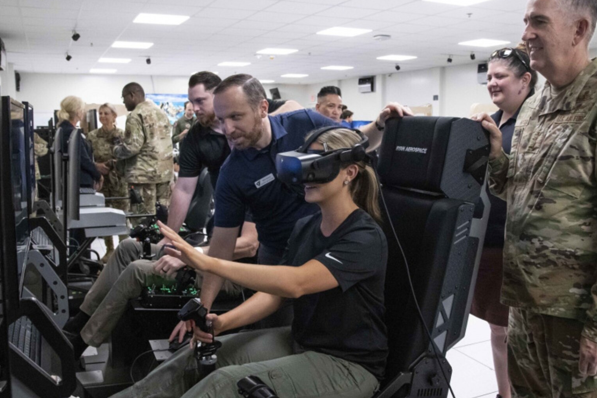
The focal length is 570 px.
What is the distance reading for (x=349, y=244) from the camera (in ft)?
5.14

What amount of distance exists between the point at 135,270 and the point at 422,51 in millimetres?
9543

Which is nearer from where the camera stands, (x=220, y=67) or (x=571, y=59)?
(x=571, y=59)

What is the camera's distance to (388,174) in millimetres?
1779

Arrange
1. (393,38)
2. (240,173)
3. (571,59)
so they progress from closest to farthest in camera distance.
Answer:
(571,59) → (240,173) → (393,38)

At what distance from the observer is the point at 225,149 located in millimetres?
3113

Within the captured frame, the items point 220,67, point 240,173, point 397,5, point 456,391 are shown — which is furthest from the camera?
point 220,67

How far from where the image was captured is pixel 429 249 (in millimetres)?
1599

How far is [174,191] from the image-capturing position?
10.6ft

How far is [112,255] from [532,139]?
227 cm

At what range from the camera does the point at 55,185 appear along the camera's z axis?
371 centimetres

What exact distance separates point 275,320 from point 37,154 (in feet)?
15.3

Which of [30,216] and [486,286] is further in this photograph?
[30,216]

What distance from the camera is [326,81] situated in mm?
18091

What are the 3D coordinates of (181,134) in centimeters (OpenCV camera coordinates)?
(-129, -71, 640)

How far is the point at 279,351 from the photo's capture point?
175 centimetres

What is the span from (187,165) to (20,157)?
0.82 m

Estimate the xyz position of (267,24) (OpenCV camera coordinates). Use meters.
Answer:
(-0.45, -2.56, 8.53)

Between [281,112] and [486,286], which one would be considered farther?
[281,112]

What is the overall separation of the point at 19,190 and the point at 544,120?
80.9 inches

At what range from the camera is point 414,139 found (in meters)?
1.68

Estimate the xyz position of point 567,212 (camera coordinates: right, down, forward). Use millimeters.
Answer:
(701, 34, 1441)

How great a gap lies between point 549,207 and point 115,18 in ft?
25.5
